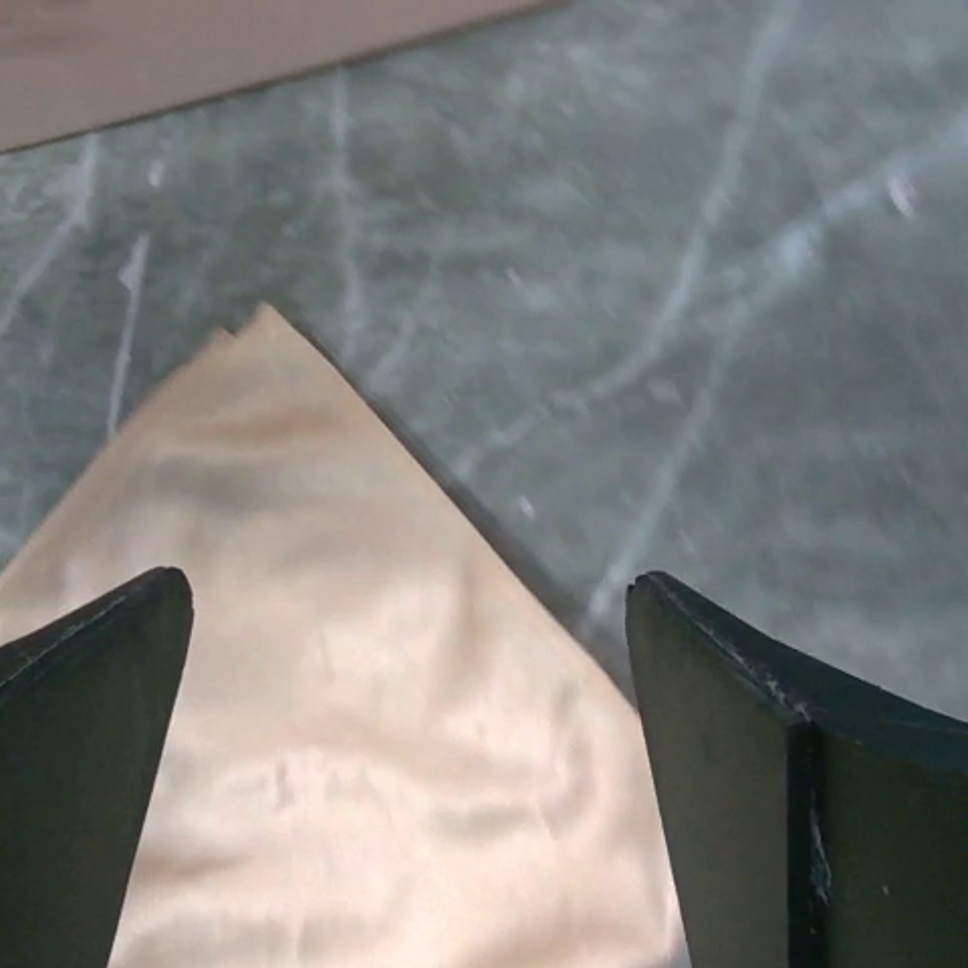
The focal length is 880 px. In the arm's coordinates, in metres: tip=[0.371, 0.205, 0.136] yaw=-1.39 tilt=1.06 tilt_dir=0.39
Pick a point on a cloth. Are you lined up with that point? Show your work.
Cloth: pixel (404, 811)
Where the gripper would land, going straight down: (568, 600)
Offset right in the image ≈ -0.054 m
Offset up in the image ≈ -0.066 m
Image right, in the arm's axes = (cos(yaw), sin(yaw)) = (cos(-1.39), sin(-1.39)) = (0.180, -0.984)
Image up, in the arm's axes = (-sin(yaw), cos(yaw)) = (0.984, 0.180)
Move = offset right * image right + offset up * image up = -0.054 * (0.180, -0.984) + (-0.066) * (0.984, 0.180) = (-0.075, 0.041) m
Target = tip + move = (0.371, 0.205) + (-0.075, 0.041) = (0.296, 0.246) m
Length of the move = sqrt((-0.075)^2 + 0.041^2) = 0.085 m
Lined up (within 0.02 m)? 0.085 >= 0.02, so no
